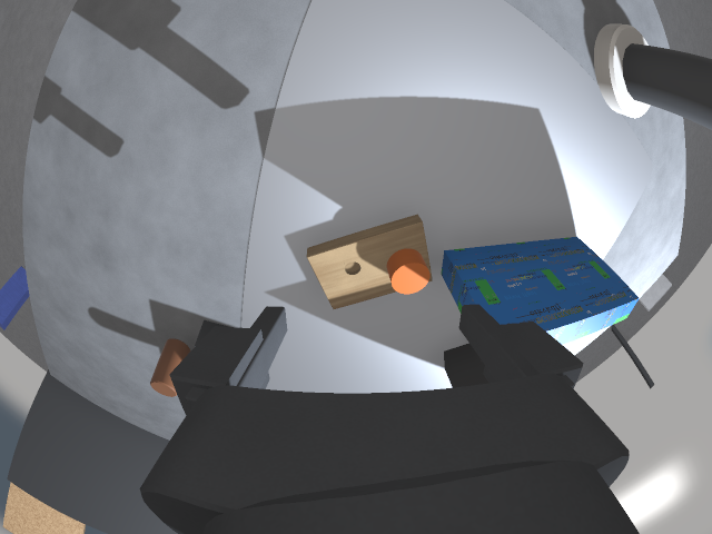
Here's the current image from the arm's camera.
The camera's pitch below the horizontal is 53 degrees.
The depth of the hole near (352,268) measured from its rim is 0.4 centimeters.
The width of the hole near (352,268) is 1.3 centimeters.
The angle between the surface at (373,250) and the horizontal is 0 degrees.
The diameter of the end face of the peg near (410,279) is 2.9 centimeters.
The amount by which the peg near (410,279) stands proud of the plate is 1.8 centimeters.
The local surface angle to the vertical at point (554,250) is 0 degrees.
